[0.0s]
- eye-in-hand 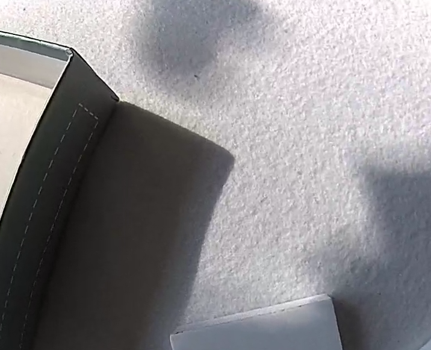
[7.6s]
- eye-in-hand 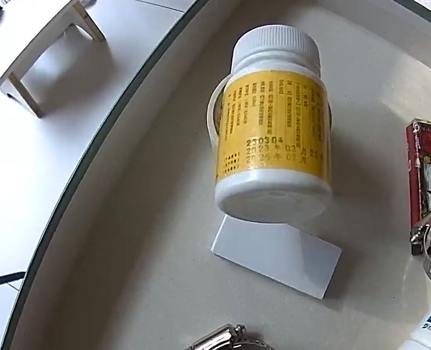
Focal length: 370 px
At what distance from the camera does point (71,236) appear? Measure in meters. Approximately 0.145 meters.
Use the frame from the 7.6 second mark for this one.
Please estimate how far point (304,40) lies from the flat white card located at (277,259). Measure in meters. Approximately 0.083 meters.
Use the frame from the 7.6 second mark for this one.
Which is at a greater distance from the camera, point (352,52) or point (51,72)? Point (51,72).
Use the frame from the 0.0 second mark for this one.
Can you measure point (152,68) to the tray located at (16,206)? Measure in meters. Approximately 0.066 meters.
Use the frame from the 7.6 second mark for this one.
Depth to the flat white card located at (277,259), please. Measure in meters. Approximately 0.141 meters.
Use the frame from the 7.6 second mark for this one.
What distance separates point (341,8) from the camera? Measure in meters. Approximately 0.186 meters.
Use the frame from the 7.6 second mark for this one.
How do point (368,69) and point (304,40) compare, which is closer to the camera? Point (304,40).
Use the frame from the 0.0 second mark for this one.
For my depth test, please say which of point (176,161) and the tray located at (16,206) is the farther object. Point (176,161).
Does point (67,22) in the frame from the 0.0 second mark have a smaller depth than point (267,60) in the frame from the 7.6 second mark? No.
